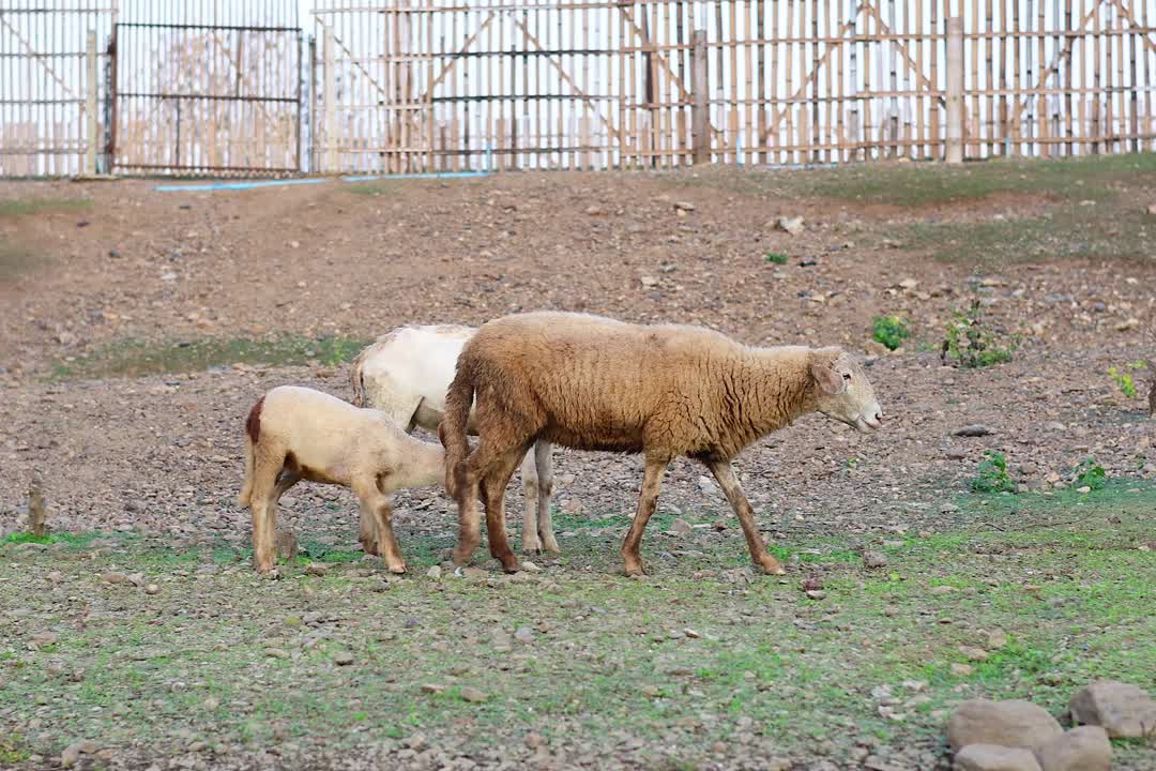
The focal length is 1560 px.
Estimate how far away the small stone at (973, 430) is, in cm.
1251.6
